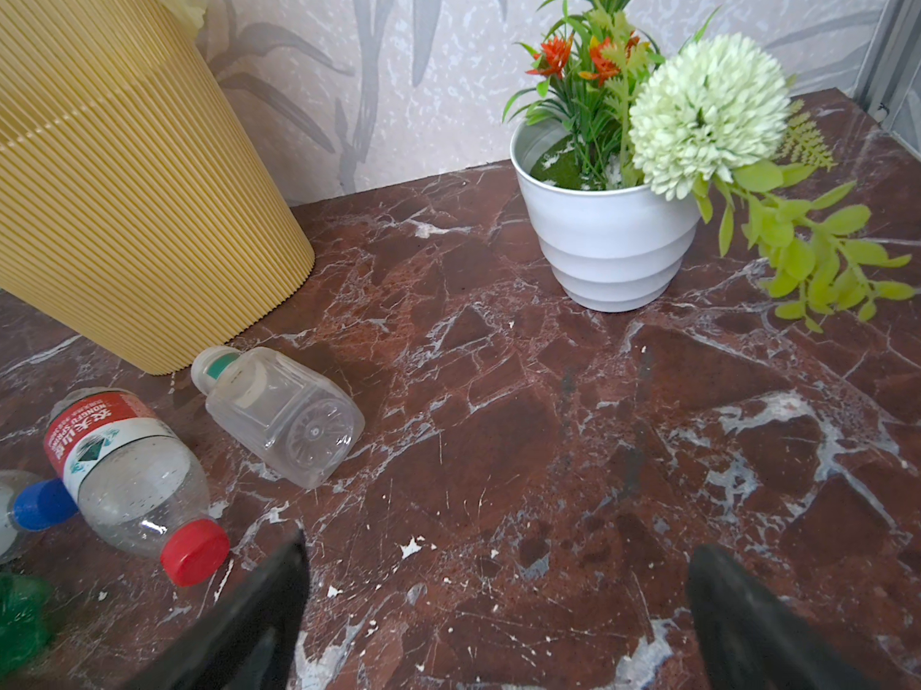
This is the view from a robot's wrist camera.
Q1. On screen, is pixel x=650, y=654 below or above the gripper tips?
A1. Pixel x=650, y=654 appears below the gripper tips in the picture.

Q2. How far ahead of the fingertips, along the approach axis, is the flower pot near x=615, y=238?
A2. Still 17.6 centimeters.

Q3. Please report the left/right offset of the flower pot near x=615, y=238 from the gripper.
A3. 7.6 centimeters right, roughly.

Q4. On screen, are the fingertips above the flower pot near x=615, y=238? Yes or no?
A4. No.

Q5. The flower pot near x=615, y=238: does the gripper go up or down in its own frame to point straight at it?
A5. Move the gripper up.

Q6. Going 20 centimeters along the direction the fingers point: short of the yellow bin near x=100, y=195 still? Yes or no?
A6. Yes

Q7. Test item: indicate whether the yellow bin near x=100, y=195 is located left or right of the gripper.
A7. The yellow bin near x=100, y=195? left.

